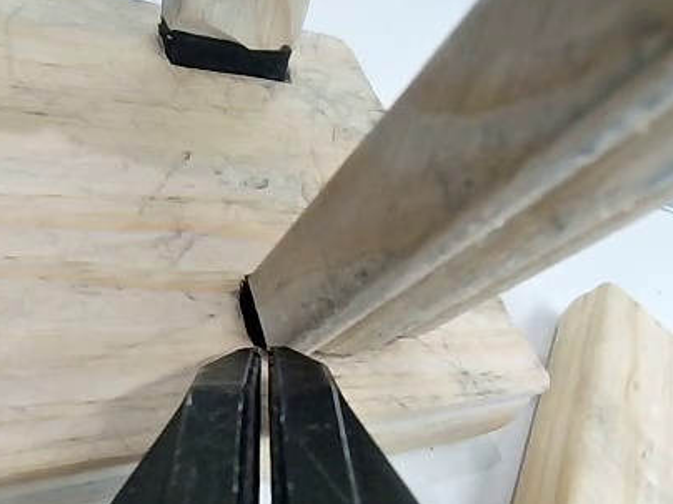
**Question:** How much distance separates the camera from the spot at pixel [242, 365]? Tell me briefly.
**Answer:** Somewhere near 8.6 cm.

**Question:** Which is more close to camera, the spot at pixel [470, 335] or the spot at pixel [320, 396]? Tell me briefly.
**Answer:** It's the spot at pixel [320, 396].

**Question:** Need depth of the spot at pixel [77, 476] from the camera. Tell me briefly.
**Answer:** It's roughly 7.4 cm from the lens.

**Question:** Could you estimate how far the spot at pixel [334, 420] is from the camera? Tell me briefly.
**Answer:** Its depth is about 7.1 cm.

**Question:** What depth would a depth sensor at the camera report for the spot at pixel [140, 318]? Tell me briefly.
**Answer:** 9.3 cm or so.

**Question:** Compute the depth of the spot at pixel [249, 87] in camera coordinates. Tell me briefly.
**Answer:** 15.8 cm from the camera.

